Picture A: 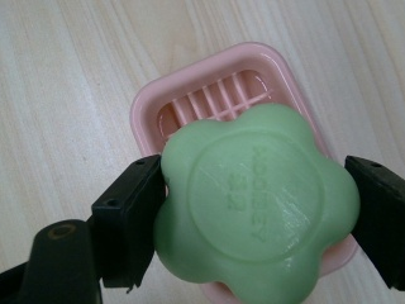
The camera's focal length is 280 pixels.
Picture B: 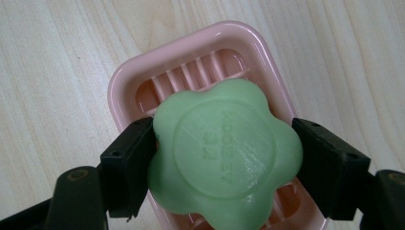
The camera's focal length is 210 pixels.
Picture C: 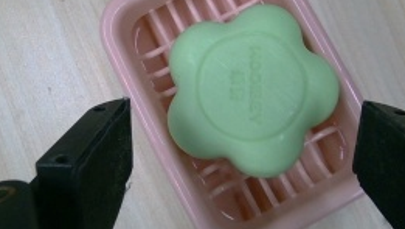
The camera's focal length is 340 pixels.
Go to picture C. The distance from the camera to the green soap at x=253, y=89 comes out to 116 millimeters.
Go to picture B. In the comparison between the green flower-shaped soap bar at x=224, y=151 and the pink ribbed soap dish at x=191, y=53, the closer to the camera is the green flower-shaped soap bar.
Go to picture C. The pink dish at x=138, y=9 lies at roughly 142 millimeters from the camera.
